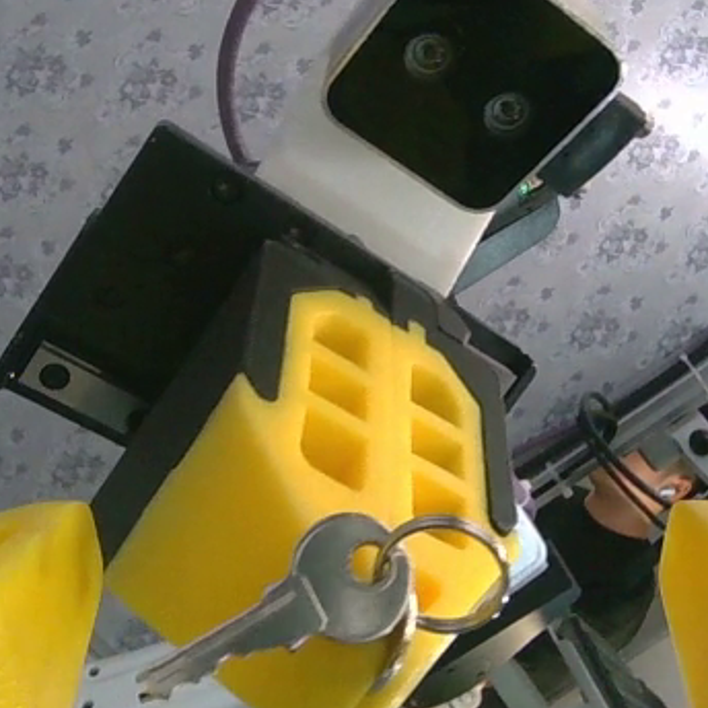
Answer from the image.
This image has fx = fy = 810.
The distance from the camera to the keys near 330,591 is 0.07m.
